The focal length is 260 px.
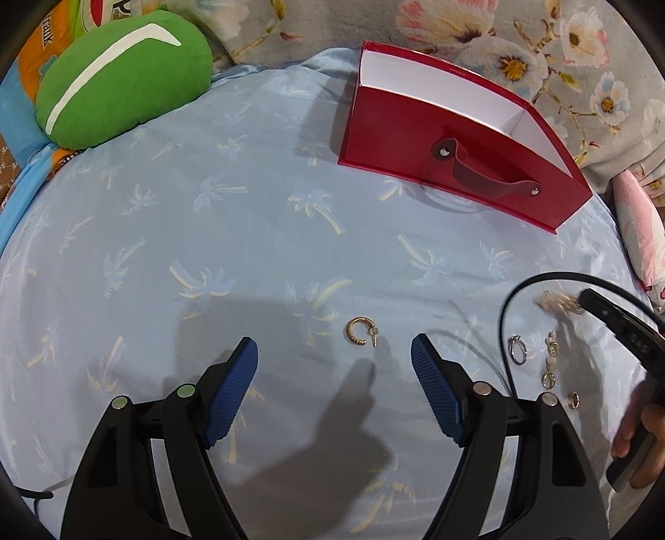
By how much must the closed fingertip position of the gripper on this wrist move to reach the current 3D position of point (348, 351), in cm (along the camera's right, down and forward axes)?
(1.0, 1.3, 1.5)

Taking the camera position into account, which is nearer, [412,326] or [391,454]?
[391,454]

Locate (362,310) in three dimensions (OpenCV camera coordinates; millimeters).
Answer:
(19, 26, 162)

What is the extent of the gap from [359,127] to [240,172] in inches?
4.76

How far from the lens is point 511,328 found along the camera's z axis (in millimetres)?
169

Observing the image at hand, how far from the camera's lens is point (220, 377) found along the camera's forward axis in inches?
3.12

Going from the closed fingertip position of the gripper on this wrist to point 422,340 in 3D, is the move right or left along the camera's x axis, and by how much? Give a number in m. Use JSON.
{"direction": "right", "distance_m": 0.040}

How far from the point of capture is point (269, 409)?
120 millimetres

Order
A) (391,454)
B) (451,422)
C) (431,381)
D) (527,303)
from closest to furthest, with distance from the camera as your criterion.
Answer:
(451,422) < (431,381) < (391,454) < (527,303)

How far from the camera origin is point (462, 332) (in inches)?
6.40

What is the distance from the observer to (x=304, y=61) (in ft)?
1.245

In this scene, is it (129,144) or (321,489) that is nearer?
(321,489)

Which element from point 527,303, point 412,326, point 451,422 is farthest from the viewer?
point 527,303

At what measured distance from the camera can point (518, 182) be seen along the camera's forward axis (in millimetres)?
199

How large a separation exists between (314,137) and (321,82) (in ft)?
0.567

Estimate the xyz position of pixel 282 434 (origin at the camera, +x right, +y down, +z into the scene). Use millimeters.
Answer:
(-26, 88, 114)

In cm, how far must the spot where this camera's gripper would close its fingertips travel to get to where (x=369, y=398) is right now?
4.4

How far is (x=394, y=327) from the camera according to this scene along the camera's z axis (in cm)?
15.9

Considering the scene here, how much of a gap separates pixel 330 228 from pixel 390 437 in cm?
15.2

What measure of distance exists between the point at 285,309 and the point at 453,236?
0.162m

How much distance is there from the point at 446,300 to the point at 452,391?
4.50 inches

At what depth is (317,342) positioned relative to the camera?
0.479 feet

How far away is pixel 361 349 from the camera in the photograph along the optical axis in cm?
14.8

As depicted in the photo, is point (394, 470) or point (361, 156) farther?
point (361, 156)

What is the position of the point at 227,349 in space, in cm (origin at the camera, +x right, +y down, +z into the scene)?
(-6.1, 4.6, 13.5)

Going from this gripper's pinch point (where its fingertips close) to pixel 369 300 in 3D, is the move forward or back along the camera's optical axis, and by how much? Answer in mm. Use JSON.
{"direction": "forward", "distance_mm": 36}

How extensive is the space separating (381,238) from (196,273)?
14.1cm
